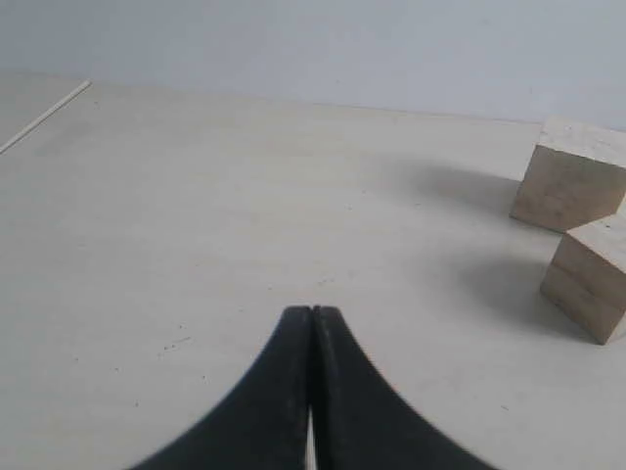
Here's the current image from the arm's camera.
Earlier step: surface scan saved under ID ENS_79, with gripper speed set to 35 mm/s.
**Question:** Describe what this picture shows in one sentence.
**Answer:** Two tan, wood-like blocks sit at the right side of a pale, scuffed surface, with a dark pointed gripper part at the bottom of the view.

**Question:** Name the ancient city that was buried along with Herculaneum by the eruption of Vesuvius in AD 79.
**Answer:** Pompeii

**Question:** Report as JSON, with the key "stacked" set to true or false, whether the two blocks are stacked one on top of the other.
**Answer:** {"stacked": false}

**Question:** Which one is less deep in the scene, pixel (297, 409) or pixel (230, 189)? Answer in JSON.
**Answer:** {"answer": "pixel (297, 409)"}

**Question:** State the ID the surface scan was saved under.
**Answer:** ENS_79

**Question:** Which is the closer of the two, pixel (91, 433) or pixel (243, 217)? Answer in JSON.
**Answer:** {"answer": "pixel (91, 433)"}

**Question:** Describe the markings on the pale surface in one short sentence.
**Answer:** It has small dark specks and scuff marks scattered across it.

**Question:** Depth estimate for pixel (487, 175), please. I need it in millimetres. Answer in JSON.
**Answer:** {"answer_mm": 527}

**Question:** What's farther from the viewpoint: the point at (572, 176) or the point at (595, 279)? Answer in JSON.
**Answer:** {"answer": "point at (572, 176)"}

